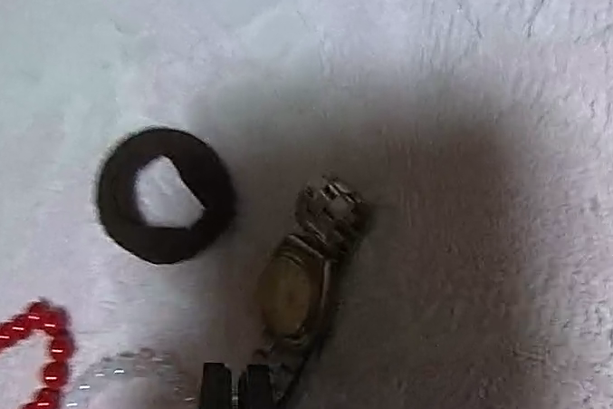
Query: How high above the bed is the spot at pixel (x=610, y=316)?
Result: 0.0 centimetres.
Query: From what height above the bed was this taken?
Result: 12.2 centimetres.
